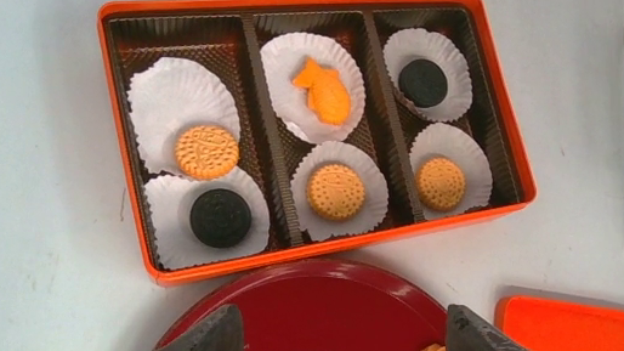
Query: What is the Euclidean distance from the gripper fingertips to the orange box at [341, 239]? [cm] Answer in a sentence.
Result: The gap between the jaw tips and the orange box at [341, 239] is about 23.7 cm.
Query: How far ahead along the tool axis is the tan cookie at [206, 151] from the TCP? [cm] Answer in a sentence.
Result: Looking down the gripper's axis, the fingertips are behind the tan cookie at [206, 151] by 23.4 cm.
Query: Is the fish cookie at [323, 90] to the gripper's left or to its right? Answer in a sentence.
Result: To line up with the fish cookie at [323, 90], the gripper must shift left.
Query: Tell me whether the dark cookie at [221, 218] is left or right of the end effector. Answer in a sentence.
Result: Horizontally, the dark cookie at [221, 218] is offset from the gripper to the left.
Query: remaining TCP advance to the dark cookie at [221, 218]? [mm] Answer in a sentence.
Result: Looking down the gripper's axis, the fingertips are behind the dark cookie at [221, 218] by 196 mm.
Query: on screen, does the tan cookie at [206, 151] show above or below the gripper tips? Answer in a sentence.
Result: The tan cookie at [206, 151] appears above the gripper tips in the image.
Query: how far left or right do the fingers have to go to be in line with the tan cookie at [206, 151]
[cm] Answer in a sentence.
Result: To be in line with the tan cookie at [206, 151], the fingertips should slide 10.6 cm left.
